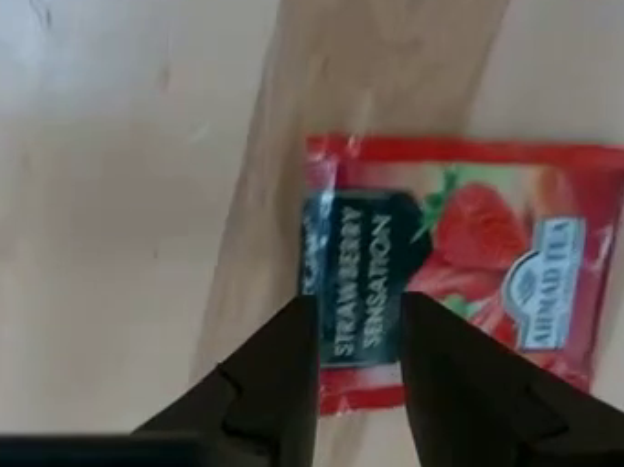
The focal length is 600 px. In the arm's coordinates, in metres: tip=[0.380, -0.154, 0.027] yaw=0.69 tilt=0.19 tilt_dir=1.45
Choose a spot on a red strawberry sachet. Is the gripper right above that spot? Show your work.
Red strawberry sachet: at (471, 222)
Going straight down, the gripper lands at: (338, 279)
Offset right in the picture ≈ 0.031 m
Offset up in the picture ≈ 0.012 m
Picture right, in the arm's axes = (cos(yaw), sin(yaw)) = (cos(0.69), sin(0.69)) = (0.771, 0.637)
Picture up, in the arm's axes = (-sin(yaw), cos(yaw)) = (-0.637, 0.771)
Move = offset right * picture right + offset up * picture up = 0.031 * (0.771, 0.637) + 0.012 * (-0.637, 0.771) = (0.016, 0.029) m
Goal = tip + move = (0.380, -0.154) + (0.016, 0.029) = (0.396, -0.125) m
Length of the move = sqrt(0.016^2 + 0.029^2) = 0.033 m
Lined up (within 0.02 m)? 0.033 >= 0.02, so no
